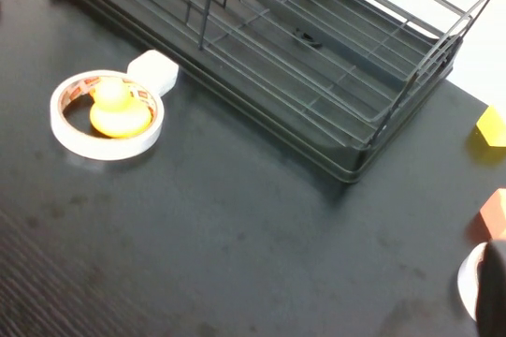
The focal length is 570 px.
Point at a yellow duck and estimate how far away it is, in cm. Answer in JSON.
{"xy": [119, 115], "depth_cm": 50.4}
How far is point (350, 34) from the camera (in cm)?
74.3
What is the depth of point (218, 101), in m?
0.582
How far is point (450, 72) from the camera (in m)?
0.768
